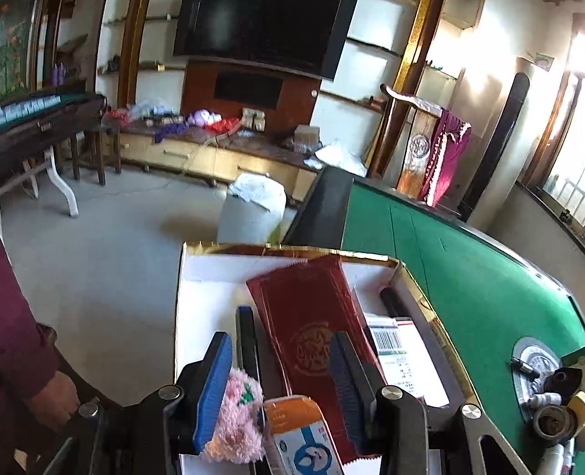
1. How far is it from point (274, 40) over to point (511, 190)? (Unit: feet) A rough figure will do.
6
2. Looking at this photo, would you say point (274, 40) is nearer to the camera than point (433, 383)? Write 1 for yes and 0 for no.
0
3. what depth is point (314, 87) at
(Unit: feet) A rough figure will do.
6
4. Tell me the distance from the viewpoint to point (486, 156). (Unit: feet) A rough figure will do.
5
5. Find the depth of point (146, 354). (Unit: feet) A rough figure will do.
3
